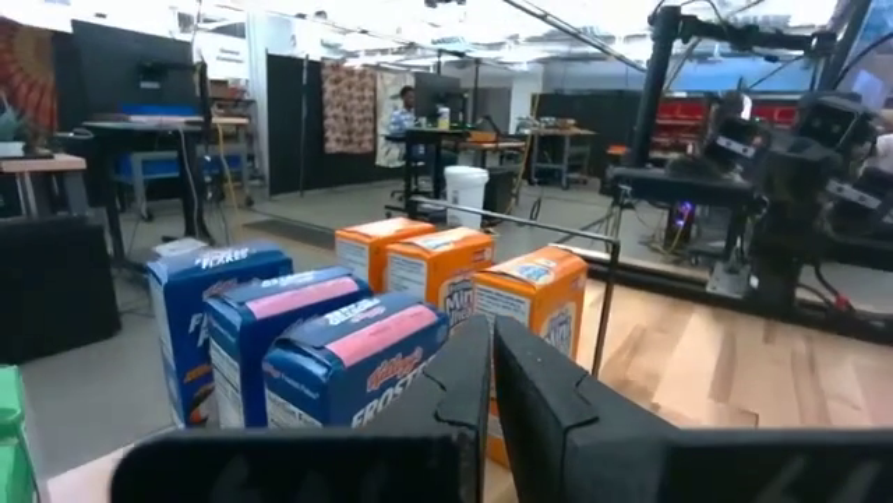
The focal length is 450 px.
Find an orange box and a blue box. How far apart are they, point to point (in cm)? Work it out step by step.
Orange box: at (360, 239), depth ≈ 33.8 cm
Blue box: at (342, 363), depth ≈ 16.9 cm
Offset across the image ≈ 5.9 cm
Depth offset = 33.8 - 16.9 = 16.9 cm
Distance = sqrt(offset across the image^2 + depth offset^2) = sqrt(5.9^2 + 16.9^2) = 17.9 cm
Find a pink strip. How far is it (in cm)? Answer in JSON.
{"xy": [388, 330], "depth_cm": 18.9}
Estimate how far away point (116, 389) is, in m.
1.80
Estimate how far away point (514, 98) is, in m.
5.69
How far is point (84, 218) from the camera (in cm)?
205.3
